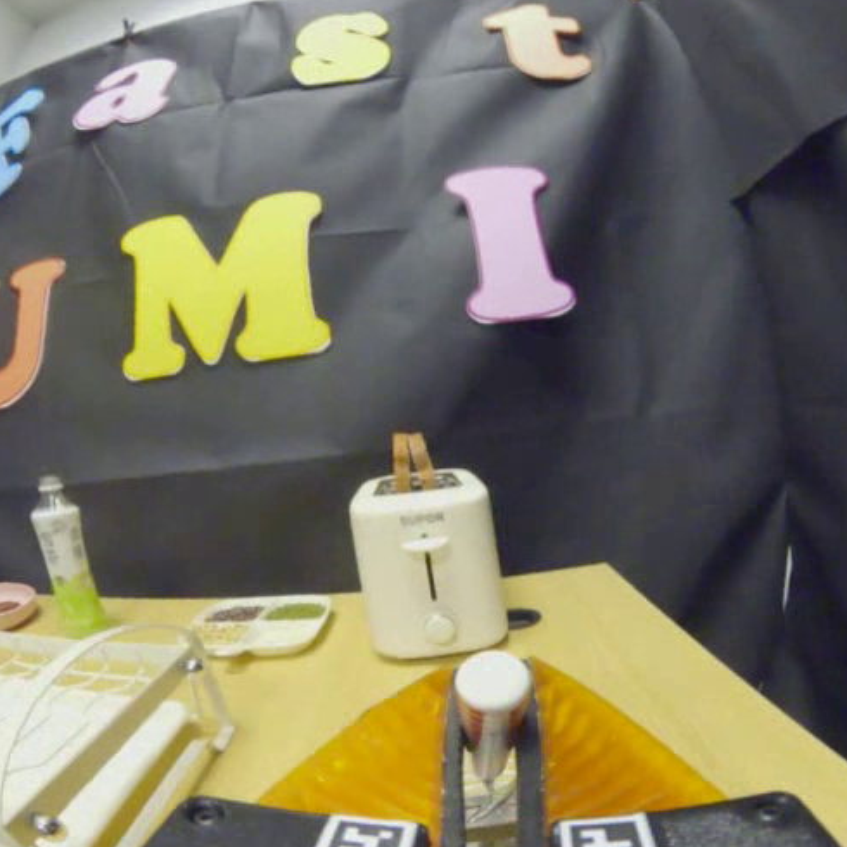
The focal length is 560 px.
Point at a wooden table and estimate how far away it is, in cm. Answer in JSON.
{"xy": [740, 747], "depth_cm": 24.5}
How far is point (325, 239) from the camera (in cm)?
75.9
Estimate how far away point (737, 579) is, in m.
0.830
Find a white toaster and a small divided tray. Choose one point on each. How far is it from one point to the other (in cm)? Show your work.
White toaster: pixel (426, 560), depth ~ 43.2 cm
Small divided tray: pixel (261, 623), depth ~ 52.9 cm
Offset in the image plane ~ 22.3 cm
Depth offset = 52.9 - 43.2 = 9.7 cm
Total distance = sqrt(offset in the image plane**2 + depth offset**2) = sqrt(22.3**2 + 9.7**2) = 24.3 cm
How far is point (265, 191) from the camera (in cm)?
74.3
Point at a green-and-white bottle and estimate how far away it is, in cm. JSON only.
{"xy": [66, 557], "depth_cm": 48.4}
